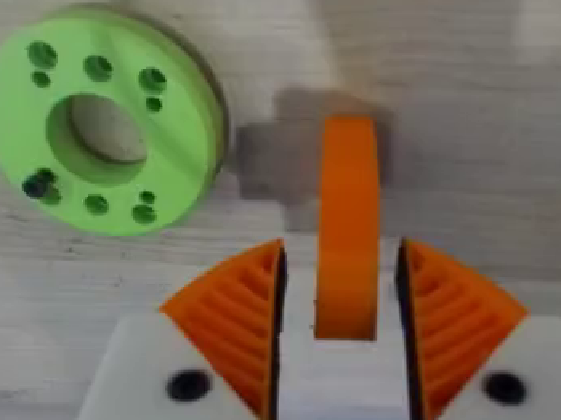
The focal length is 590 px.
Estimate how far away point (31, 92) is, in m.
0.213
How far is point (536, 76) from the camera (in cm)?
22.5
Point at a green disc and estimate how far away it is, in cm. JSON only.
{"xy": [88, 52], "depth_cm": 20.5}
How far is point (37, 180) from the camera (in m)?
0.224
